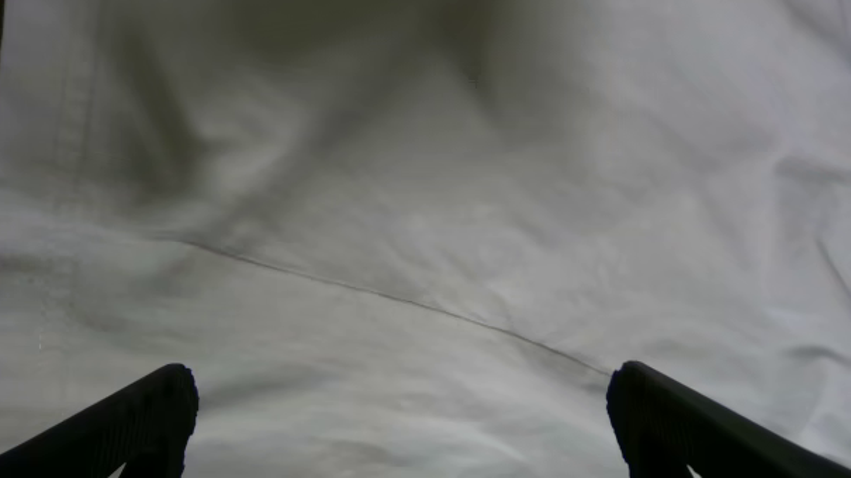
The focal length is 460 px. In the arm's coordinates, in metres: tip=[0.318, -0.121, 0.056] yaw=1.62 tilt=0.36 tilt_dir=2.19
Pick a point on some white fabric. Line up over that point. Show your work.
White fabric: at (398, 194)
Where the gripper would land: (342, 276)
Gap right in the picture ≈ 0.019 m
Gap up in the picture ≈ 0.028 m
Picture right, in the arm's axes = (cos(yaw), sin(yaw)) = (cos(1.62), sin(1.62)) = (-0.049, 0.999)
Picture up, in the arm's axes = (-sin(yaw), cos(yaw)) = (-0.999, -0.049)
Move = gap right · picture right + gap up · picture up = 0.019 · (-0.049, 0.999) + 0.028 · (-0.999, -0.049) = (-0.029, 0.018) m
Goal = tip + move = (0.318, -0.121) + (-0.029, 0.018) = (0.289, -0.103) m
Length of the move = √((-0.029)² + 0.018²) = 0.034 m
Lined up before the move (within 0.02 m)? 0.034 ≥ 0.02, so no
